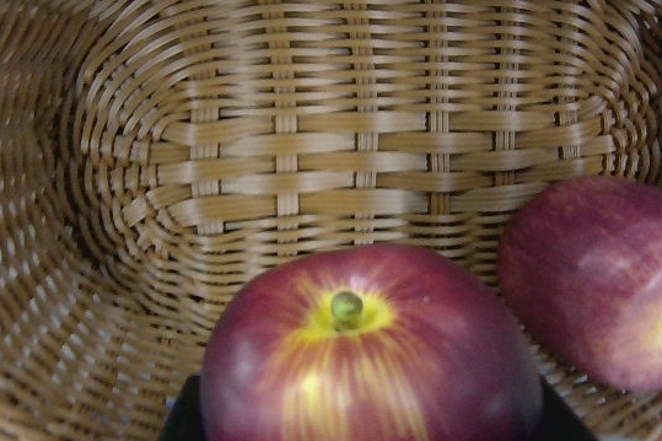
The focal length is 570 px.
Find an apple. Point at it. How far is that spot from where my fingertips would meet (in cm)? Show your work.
Where the fingertips would meet: at (361, 393), depth ≈ 16.0 cm
Apple: at (364, 362), depth ≈ 11.8 cm
Ahead = object depth − fingertip depth = 11.8 − 16.0 = -4.2 cm
Right of the fingertips ≈ -0.3 cm
Down from the fingertips ≈ -2.2 cm
Distance = √(ahead² + right² + down²) = √((-4.2)² + (-0.3)² + (-2.2)²) = 4.8 cm
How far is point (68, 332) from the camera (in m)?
0.217
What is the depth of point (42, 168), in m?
0.225
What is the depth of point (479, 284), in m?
0.143
